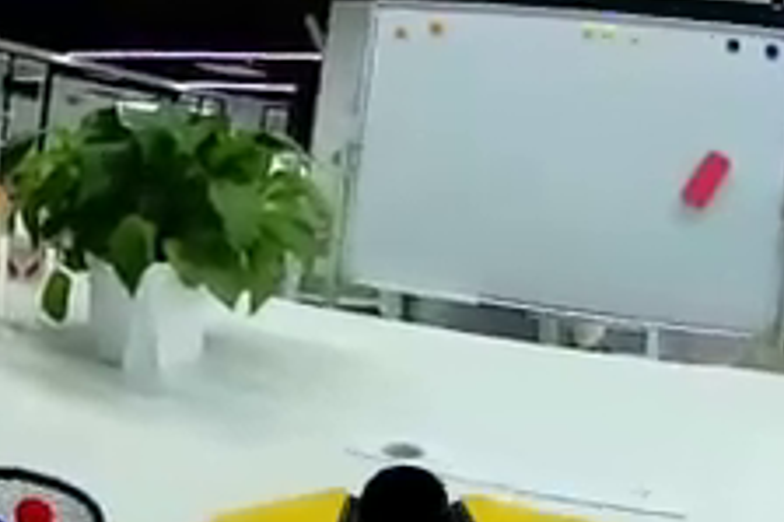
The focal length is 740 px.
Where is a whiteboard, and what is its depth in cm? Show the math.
Location: (526, 152)
Edge pixels: (560, 309), (587, 16)
Span in the image = sqrt((587 - 560)^2 + (309 - 16)^2) = 294 px
Physical span ≈ 58.1 cm
Distance from the camera = focal length * physical span / span in the image = 740 * 58.1 / 294 = 146.2 cm
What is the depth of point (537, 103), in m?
1.435
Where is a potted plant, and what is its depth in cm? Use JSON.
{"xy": [176, 204], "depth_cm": 73.8}
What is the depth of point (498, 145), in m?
1.458
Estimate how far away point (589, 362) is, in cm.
106.6
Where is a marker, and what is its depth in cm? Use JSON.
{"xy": [404, 502], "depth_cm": 11.1}
